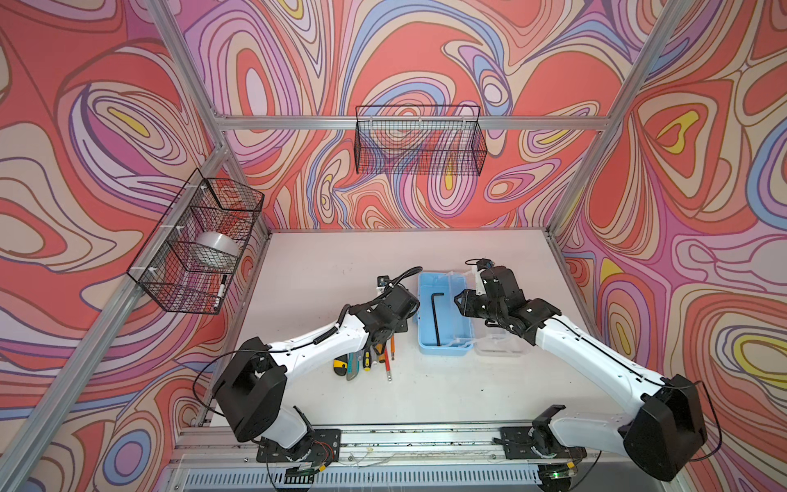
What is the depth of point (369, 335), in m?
0.574
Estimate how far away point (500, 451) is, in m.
0.741
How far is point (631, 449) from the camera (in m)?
0.448
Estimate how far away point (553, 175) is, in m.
1.103
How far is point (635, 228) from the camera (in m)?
0.846
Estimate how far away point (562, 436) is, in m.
0.615
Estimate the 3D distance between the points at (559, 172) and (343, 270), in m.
0.865
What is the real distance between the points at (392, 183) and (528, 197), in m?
0.540
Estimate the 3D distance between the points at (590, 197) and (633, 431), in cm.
84.9
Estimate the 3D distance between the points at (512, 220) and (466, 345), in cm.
65.3
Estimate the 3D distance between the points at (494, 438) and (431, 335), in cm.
31.5
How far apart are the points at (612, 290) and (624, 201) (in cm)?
27.2
